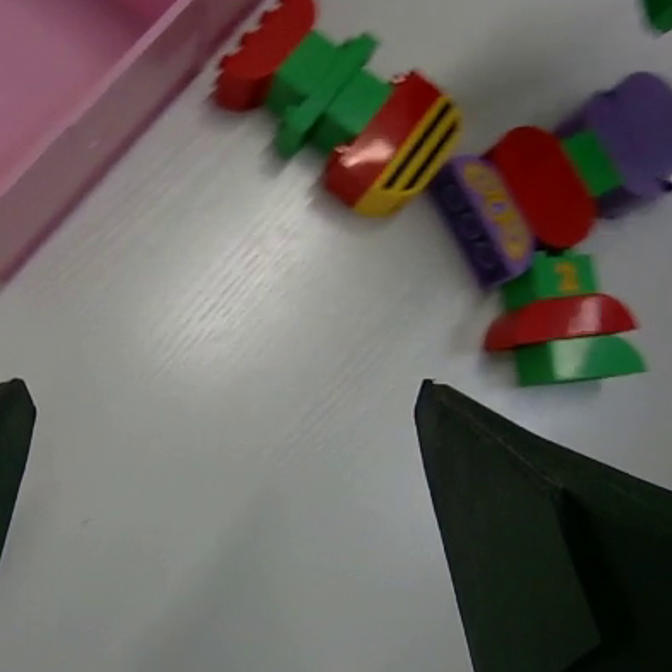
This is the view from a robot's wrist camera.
**Question:** left or right: which way must the purple rounded plastic brick at [643, 124] shift to be centred horizontally in the frame?
**Answer:** left

**Question:** Looking at this shot, is the green square plastic brick at [556, 275] on the right side of the fingertips? (yes/no)
**Answer:** Yes

**Question:** Direction in the image for moving the purple rounded plastic brick at [643, 124] to the green square plastic brick at [556, 275]? Answer up or down.
**Answer:** down

